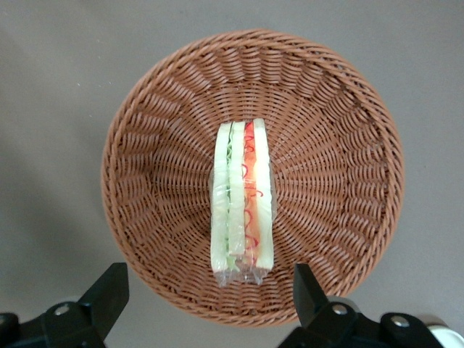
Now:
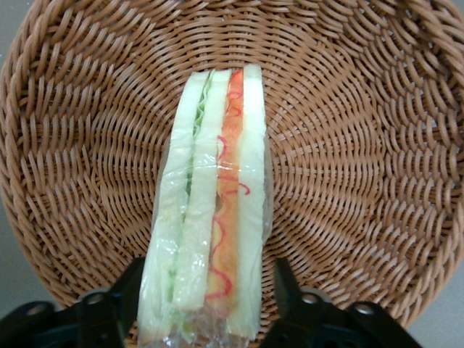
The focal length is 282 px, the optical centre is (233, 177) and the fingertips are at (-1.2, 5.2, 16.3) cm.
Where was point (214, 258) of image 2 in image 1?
[247, 230]
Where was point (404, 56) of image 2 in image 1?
[349, 110]
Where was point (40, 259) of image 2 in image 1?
[128, 248]
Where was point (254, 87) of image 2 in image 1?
[261, 133]
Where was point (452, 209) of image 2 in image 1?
[385, 200]
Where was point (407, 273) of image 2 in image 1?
[363, 244]
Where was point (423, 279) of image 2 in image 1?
[372, 245]
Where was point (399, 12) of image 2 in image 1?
[342, 87]
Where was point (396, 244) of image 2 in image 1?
[357, 226]
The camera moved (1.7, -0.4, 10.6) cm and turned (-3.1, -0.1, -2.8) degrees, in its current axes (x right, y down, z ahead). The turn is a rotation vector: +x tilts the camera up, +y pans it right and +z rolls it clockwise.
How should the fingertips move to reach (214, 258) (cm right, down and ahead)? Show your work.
Match in image 1: (247, 230)
Lens distortion: small
Corrected for the turn = (247, 230) rotated by (3.1, 0.1, 2.8) degrees = (245, 215)
Disparity in y = 215 - 258 = -43 px
Pixels from centre = 215 - 177 = 38 px
Depth = (focal length * move down - pixels from centre * move ahead) / disparity = (282 * (-0.4) - 38 * 10.6) / (-43) = (-112.8 - 402.8) / (-43) = -515.6 / (-43) = 12.0 cm
Right of the camera = (x - centre x) * depth / focal length = (214 - 233) * 12.0 / 282 = -0.8 cm
Down from the camera = (y - centre y) * depth / focal length = (258 - 177) * 12.0 / 282 = 3.4 cm
From the fingertips = (right, down, depth) - fingertips = (-0.8, 3.4, 12.0) - (-1.2, 5.2, 16.3) = (0.4, -1.8, -4.3) cm
Between the fingers? no
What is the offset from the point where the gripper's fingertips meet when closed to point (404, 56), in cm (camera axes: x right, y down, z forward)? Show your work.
Match in image 1: (349, 110)
Lens distortion: small
Corrected for the turn = (349, 110) rotated by (3.1, 0.1, 2.8) degrees = (355, 99)
Disparity in x = 355 - 404 = -49 px
Pixels from centre = 355 - 233 = 122 px
Depth = (focal length * move right - pixels from centre * move ahead) / disparity = (282 * 1.7 - 122 * 10.6) / (-49) = (479.4 - 1293.2) / (-49) = -813.8 / (-49) = 16.6 cm
Right of the camera: about 10.2 cm
Down from the camera: about -7.2 cm
From the fingertips = (right, down, depth) - fingertips = (10.2, -7.2, 16.6) - (-1.2, 5.2, 16.3) = (11.4, -12.4, 0.3) cm
Between the fingers? no
